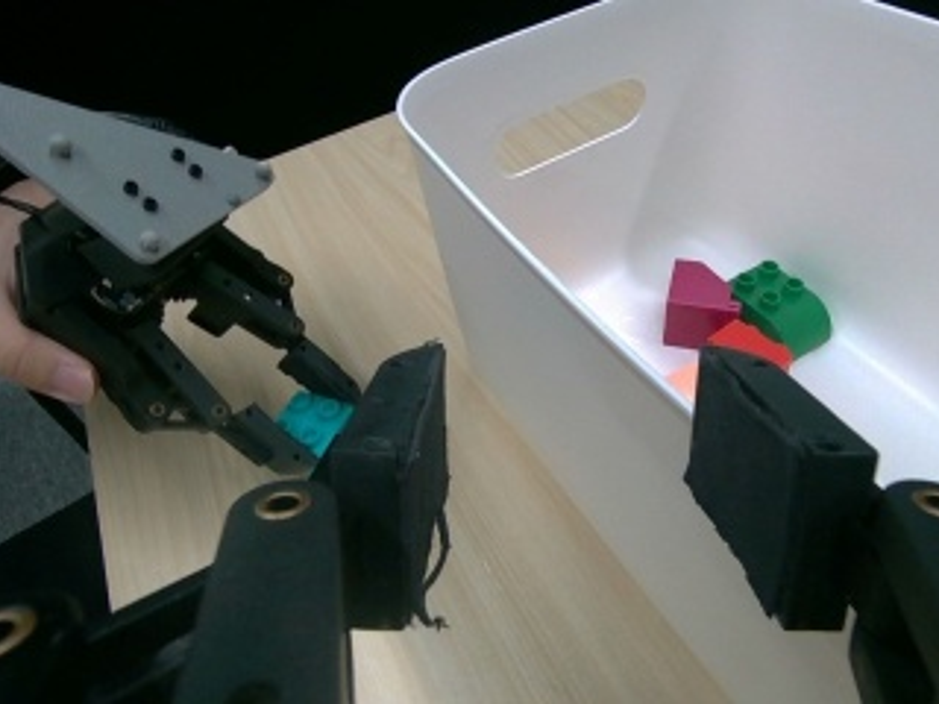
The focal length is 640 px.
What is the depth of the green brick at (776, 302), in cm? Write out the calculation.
True span ≈ 5.2 cm
Edge pixels: (739, 274), (826, 340)
Span in pixels = √((826 − 739)² + (340 − 274)²) = 109 px
Depth = focal length × true span / span in pixels = 640 × 5.2 / 109 = 30.5 cm
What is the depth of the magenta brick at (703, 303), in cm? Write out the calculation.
True span ≈ 3.3 cm
Edge pixels: (667, 303), (737, 303)
Span in pixels = 737 − 667 = 70 px
Depth = focal length × true span / span in pixels = 640 × 3.3 / 70 = 30.2 cm
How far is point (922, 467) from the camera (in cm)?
26.8
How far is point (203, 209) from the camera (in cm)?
22.3
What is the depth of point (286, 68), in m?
0.717
